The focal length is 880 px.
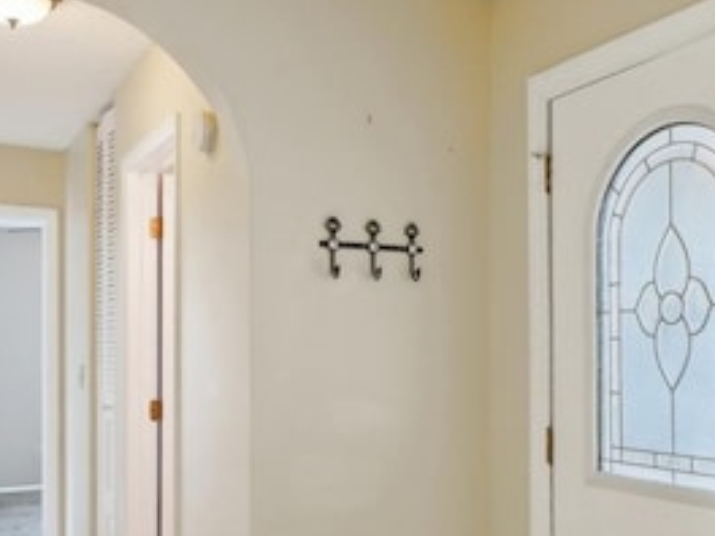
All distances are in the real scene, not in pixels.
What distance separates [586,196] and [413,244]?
553 millimetres

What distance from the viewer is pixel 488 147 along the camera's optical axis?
283 centimetres

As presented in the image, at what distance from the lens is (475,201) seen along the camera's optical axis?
2.79 m

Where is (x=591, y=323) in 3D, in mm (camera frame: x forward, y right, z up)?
(2334, 637, -151)

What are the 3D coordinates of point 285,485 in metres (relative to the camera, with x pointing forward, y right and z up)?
(2.42, -0.19, -0.60)

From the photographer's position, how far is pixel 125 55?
3685mm

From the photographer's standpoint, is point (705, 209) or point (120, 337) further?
point (120, 337)

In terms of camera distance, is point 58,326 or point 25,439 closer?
point 58,326

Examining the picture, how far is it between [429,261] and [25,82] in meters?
2.19

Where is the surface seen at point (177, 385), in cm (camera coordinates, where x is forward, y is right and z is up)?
(302, -59, -40)

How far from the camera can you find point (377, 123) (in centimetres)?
266

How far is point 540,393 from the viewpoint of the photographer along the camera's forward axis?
2.50m

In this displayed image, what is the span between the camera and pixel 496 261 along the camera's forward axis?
275cm

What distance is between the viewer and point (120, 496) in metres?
3.89

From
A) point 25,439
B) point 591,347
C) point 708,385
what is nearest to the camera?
point 708,385

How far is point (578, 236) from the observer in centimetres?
240

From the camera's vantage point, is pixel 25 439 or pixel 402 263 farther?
pixel 25 439

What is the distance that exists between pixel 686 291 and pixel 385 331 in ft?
2.99

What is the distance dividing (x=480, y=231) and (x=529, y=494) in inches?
32.8

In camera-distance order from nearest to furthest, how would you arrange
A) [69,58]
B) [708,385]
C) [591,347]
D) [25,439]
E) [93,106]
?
[708,385], [591,347], [69,58], [93,106], [25,439]

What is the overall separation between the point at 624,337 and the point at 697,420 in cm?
32

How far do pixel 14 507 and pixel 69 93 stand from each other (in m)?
4.76

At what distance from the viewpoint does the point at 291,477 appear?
7.98 feet
